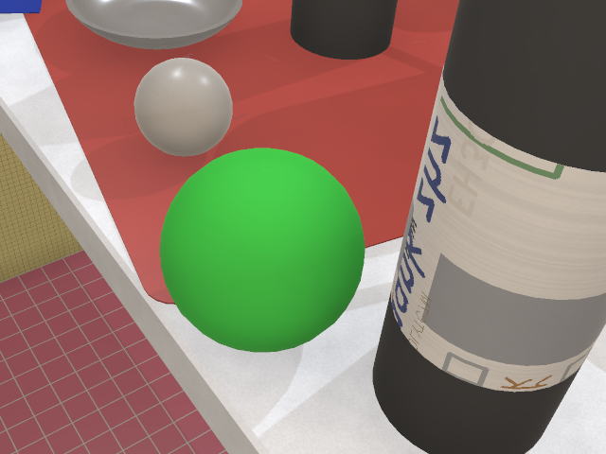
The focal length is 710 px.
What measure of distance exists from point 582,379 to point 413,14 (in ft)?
0.906

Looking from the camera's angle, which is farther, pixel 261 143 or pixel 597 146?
pixel 261 143

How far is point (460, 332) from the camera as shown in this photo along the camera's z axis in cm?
18.3

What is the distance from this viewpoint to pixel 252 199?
203mm

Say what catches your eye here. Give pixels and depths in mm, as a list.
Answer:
- bowl (155, 20): 406 mm

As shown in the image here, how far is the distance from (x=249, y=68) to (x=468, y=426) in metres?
0.241

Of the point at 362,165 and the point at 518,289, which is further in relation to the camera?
the point at 362,165

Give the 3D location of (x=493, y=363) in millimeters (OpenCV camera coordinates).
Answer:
(50, 36, 184)

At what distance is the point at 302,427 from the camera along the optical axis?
22.3 cm

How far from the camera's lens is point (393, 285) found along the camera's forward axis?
0.692 ft

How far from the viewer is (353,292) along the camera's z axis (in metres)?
0.224

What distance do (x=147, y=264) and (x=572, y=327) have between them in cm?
15.8

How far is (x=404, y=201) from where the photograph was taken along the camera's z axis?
30.9 cm

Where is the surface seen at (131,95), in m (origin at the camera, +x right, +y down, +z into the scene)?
(-0.086, -0.066, 0.355)

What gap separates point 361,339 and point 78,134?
0.550ft

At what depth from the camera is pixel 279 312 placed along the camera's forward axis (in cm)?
20.5

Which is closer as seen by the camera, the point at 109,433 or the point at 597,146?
the point at 597,146

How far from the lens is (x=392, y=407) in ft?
0.730
